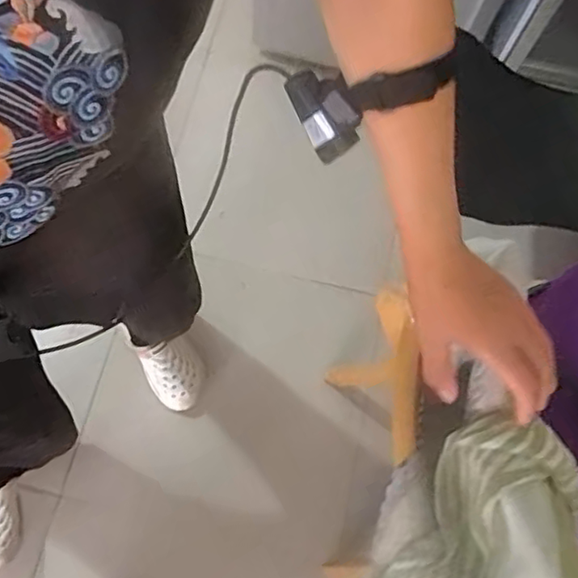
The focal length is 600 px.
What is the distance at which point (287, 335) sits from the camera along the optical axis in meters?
1.41

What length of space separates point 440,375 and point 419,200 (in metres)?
0.15

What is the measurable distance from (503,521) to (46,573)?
1.02m

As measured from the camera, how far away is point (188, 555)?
1.28 meters

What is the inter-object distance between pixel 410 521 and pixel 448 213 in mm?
277

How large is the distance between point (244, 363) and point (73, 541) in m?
0.51

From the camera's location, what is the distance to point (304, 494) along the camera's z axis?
131.5cm

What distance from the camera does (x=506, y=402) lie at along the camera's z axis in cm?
52.9

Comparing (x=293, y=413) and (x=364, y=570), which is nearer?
(x=364, y=570)

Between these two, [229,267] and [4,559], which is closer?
[4,559]

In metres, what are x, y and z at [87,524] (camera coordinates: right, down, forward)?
(-0.425, 0.487, 1.260)

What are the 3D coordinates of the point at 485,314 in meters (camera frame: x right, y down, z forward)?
(0.151, 0.017, 0.471)

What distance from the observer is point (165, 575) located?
1.26 m

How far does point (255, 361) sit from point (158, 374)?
0.754 ft

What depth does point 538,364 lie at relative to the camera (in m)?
0.49

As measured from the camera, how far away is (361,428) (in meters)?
1.35

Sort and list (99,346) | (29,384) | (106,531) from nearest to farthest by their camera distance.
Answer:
(29,384), (106,531), (99,346)

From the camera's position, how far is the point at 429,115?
0.43 m

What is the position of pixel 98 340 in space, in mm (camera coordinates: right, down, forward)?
(-456, 117, 1405)

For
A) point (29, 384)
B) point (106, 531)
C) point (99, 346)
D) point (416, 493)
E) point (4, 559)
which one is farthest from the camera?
point (99, 346)

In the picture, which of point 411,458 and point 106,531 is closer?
point 411,458

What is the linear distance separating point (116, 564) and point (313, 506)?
0.42 metres

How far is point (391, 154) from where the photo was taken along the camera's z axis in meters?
0.45
